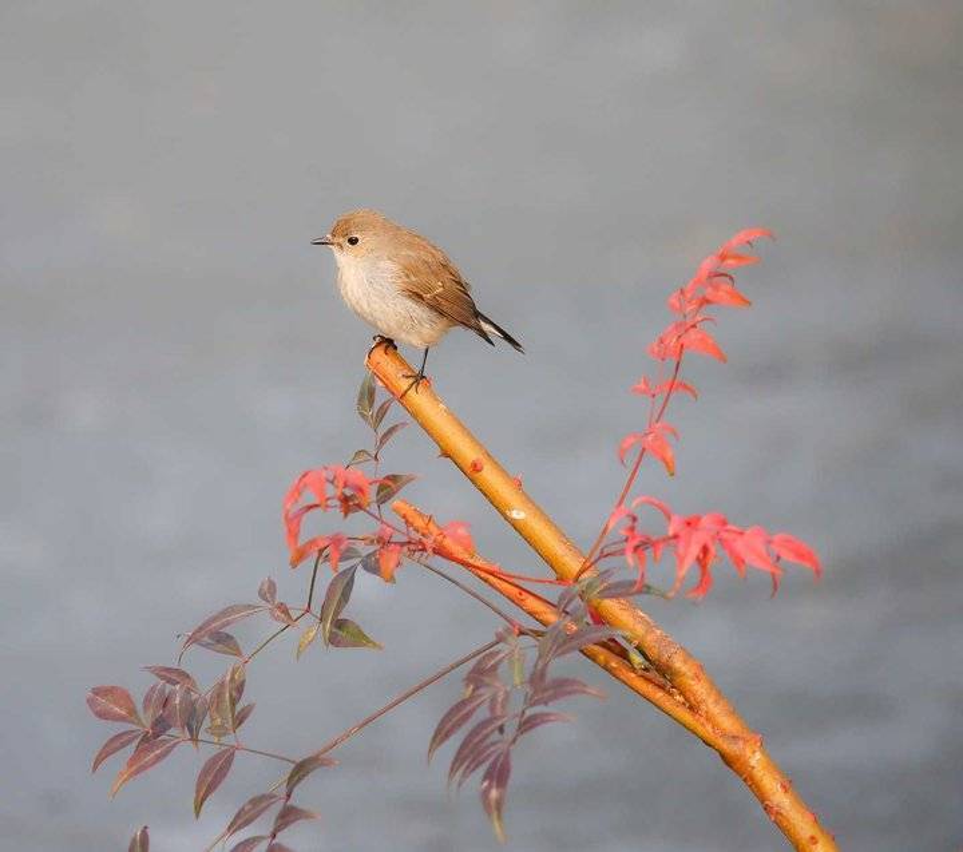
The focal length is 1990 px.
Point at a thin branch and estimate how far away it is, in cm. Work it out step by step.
Location: (404, 697)
Opposite edges: (313, 753), (499, 640)
Size in the image = sqrt((499 - 313)^2 + (753 - 640)^2) = 218 px
True size ≈ 9.3 cm
Depth = focal length * true size / size in the image = 1990 * 9.3 / 218 = 84.9 cm
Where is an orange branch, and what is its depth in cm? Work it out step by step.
Location: (550, 615)
Opposite edges: (392, 506), (718, 741)
Size in the image = sqrt((718 - 392)^2 + (741 - 506)^2) = 402 px
True size ≈ 17.7 cm
Depth = focal length * true size / size in the image = 1990 * 17.7 / 402 = 87.6 cm
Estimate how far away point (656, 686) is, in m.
0.872
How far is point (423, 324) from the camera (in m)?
1.185
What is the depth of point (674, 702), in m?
0.870
